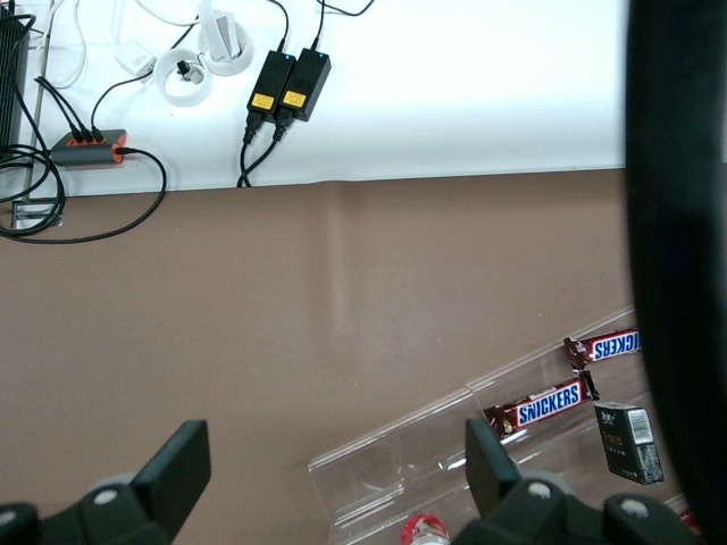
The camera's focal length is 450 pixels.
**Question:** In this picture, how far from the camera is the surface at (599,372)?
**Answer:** Roughly 21.6 in.

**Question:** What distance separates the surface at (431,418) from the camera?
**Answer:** Roughly 21.8 in.

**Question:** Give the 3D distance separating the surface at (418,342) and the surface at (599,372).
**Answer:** Roughly 8.7 in.

